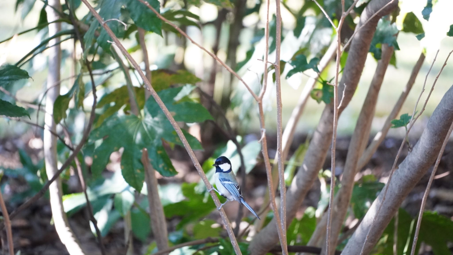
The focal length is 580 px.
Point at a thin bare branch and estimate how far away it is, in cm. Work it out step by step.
Position in the image: (66, 162)
Edge pixels: (1, 228), (95, 84)
Apparent span = √((95 − 1)² + (228 − 84)²) = 172 px
Physical span ≈ 31.7 cm
Distance = focal length × physical span ÷ apparent span = 580 × 31.7 ÷ 172 = 106.9 cm
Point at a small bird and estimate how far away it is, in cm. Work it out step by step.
Position in the image: (228, 184)
Edge pixels: (215, 159), (259, 219)
Apparent span = √((259 − 215)² + (219 − 159)²) = 74 px
Physical span ≈ 14.9 cm
Distance = focal length × physical span ÷ apparent span = 580 × 14.9 ÷ 74 = 116.8 cm
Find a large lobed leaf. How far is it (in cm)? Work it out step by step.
Position in the image: (147, 135)
Edge pixels: (92, 170), (199, 104)
Apparent span = √((199 − 92)² + (170 − 104)²) = 126 px
Physical span ≈ 24.4 cm
Distance = focal length × physical span ÷ apparent span = 580 × 24.4 ÷ 126 = 112.3 cm
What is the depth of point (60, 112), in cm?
114.0
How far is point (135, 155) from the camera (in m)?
1.123
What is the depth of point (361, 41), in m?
1.045
